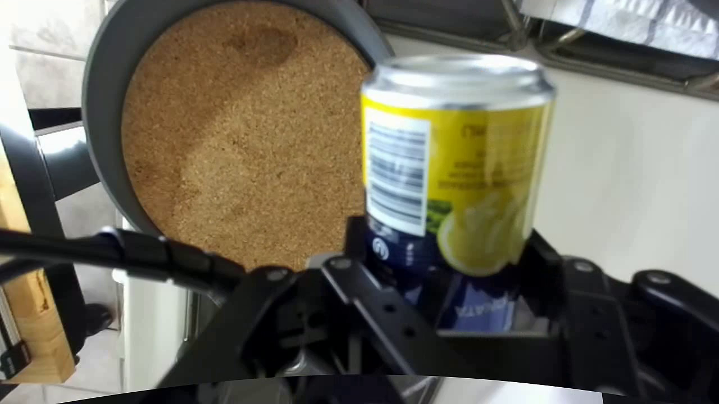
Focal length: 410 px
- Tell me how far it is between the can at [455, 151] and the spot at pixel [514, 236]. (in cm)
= 4
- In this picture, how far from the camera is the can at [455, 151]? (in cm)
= 11
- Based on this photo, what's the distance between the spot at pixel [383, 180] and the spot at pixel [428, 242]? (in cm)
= 2
